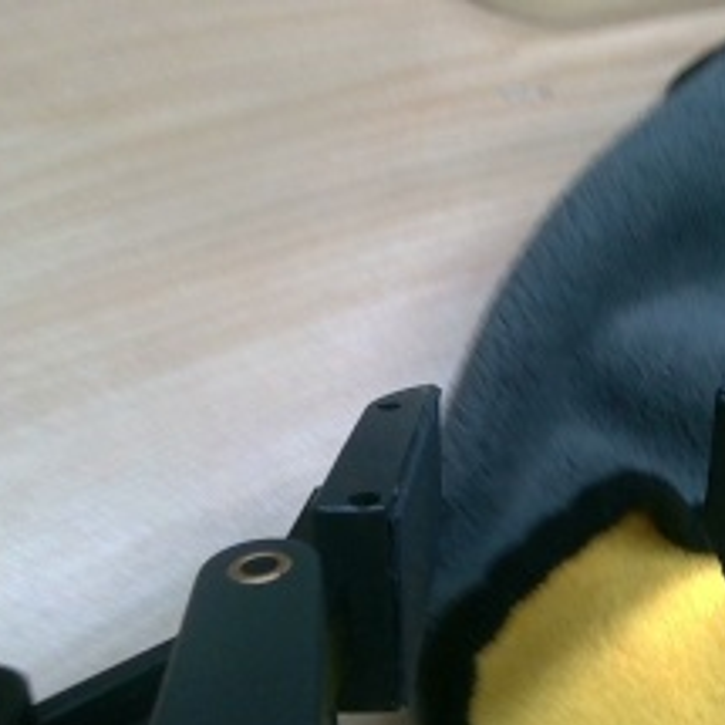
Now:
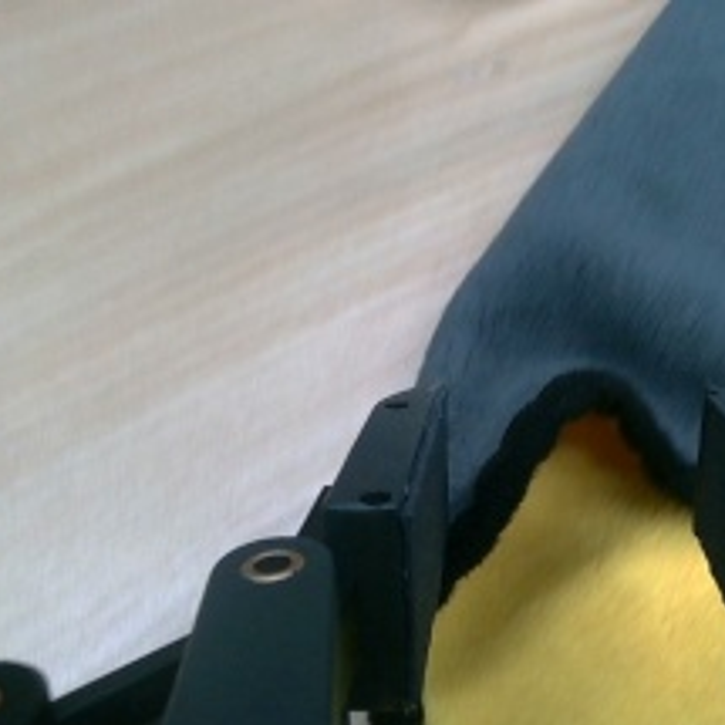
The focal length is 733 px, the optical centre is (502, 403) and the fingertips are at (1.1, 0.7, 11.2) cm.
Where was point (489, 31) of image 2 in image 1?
[538, 55]
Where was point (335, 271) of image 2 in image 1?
[383, 256]
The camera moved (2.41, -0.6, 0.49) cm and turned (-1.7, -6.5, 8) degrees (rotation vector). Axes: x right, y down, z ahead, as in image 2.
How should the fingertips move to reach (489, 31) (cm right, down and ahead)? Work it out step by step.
In image 1: (538, 55)
Lens distortion: small
With the camera's turn undone = (538, 55) rotated by (1.7, 6.5, -8) degrees = (571, 17)
Shift in x = 571 - 489 = 82 px
Pixels from centre = 571 - 502 = 69 px
Depth = (focal length · move right - pixels from centre · move ahead) / shift = (733 · 2.41 - 69 · 0.49) / 82 = (1766.53 - 33.81) / 82 = 1732.72 / 82 = 21.1 cm
Right of the camera = (x - centre x) · depth / focal length = (489 - 502) · 21.1 / 733 = -0.4 cm
Down from the camera = (y - centre y) · depth / focal length = (31 - 403) · 21.1 / 733 = -10.7 cm
From the fingertips = (right, down, depth) - fingertips = (-0.4, -10.7, 21.1) - (1.1, 0.7, 11.2) = (-1.5, -11.4, 9.9) cm
If I closed now, would that point be between the fingertips? no
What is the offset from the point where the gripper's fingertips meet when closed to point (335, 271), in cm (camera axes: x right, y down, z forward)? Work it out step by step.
In image 1: (383, 256)
Lens distortion: small
With the camera's turn undone = (383, 256) rotated by (1.7, 6.5, -8) degrees = (446, 248)
Shift in x = 446 - 335 = 111 px
Pixels from centre = 446 - 502 = -56 px
Depth = (focal length · move right - pixels from centre · move ahead) / shift = (733 · 2.41 - (-56) · 0.49) / 111 = (1766.53 - (-27.44)) / 111 = 1793.97 / 111 = 16.2 cm
Right of the camera = (x - centre x) · depth / focal length = (335 - 502) · 16.2 / 733 = -3.7 cm
Down from the camera = (y - centre y) · depth / focal length = (271 - 403) · 16.2 / 733 = -2.9 cm
From the fingertips = (right, down, depth) - fingertips = (-3.7, -2.9, 16.2) - (1.1, 0.7, 11.2) = (-4.8, -3.6, 5.0) cm
If I closed now, would that point be between the fingertips? no
